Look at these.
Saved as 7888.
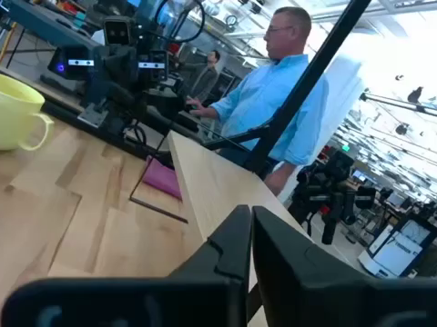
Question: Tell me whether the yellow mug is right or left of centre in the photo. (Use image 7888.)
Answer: left

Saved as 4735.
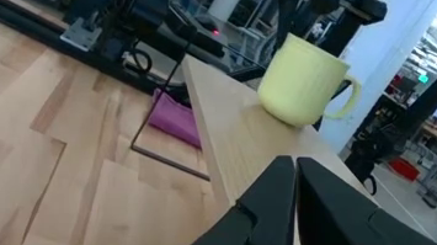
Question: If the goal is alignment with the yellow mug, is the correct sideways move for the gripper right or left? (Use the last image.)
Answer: right

